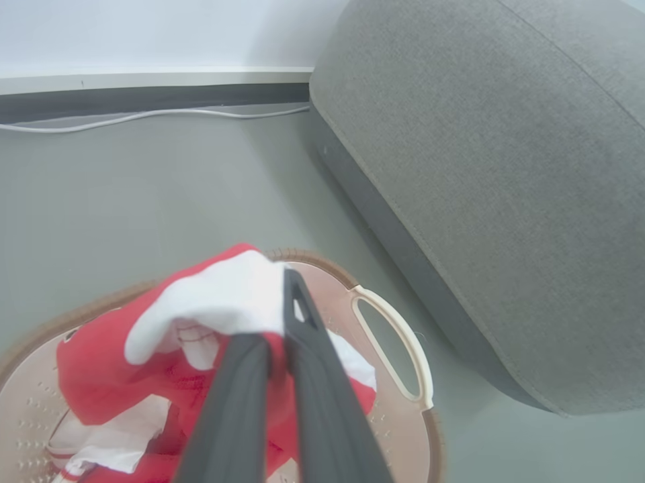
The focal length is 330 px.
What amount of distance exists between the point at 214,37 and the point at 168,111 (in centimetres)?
13.4

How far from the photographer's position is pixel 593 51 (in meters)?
0.30

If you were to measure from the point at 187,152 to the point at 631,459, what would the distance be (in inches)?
35.01

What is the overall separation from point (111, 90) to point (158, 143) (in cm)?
9.7

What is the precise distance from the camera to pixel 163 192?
442 mm

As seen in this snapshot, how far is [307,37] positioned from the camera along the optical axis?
1.909ft

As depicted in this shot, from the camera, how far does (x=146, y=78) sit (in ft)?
1.52

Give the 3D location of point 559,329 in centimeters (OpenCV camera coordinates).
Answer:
(22.3, 8.3, 32.2)

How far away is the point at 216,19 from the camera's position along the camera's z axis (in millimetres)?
463

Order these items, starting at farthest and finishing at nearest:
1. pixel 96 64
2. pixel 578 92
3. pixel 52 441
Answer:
pixel 96 64 > pixel 578 92 > pixel 52 441

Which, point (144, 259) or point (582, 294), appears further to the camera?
point (144, 259)

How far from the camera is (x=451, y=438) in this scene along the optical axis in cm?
43.0

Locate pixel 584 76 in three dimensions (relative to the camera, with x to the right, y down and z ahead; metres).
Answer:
(0.217, -0.138, 0.289)

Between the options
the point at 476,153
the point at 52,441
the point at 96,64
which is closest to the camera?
the point at 52,441

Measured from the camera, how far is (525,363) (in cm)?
35.6

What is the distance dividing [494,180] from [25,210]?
0.52 metres

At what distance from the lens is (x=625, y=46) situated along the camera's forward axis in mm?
306

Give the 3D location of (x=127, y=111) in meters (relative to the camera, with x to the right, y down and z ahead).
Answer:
(-0.303, -0.205, 0.484)

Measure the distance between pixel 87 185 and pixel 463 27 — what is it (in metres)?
0.47

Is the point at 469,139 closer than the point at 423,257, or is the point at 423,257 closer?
the point at 469,139

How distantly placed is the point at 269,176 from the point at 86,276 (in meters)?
0.31

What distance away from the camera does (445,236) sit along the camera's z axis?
38.8cm

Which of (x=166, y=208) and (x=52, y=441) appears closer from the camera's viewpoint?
(x=52, y=441)
